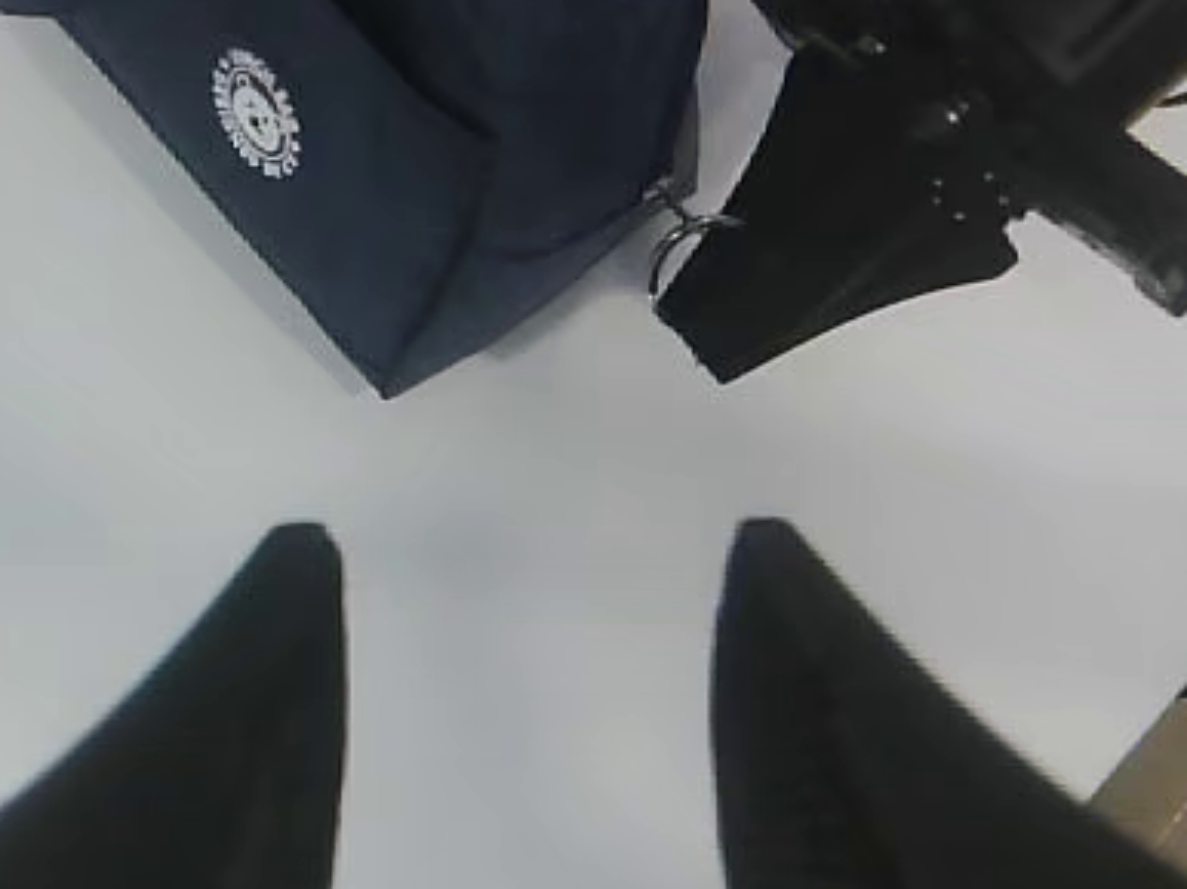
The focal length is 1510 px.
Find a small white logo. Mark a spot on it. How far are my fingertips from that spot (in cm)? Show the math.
Where the fingertips would meet: pixel (531, 628), depth ≈ 12.0 cm
Small white logo: pixel (250, 103), depth ≈ 36.1 cm
Ahead = object depth - fingertip depth = 36.1 - 12.0 = 24.1 cm
Right of the fingertips ≈ -6.3 cm
Down from the fingertips ≈ -6.2 cm
Total distance = sqrt(ahead^2 + right^2 + down^2) = sqrt(24.1^2 + (-6.3)^2 + (-6.2)^2) = 25.7 cm
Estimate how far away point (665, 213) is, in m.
0.449
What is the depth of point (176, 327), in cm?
42.8
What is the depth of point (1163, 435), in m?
0.429
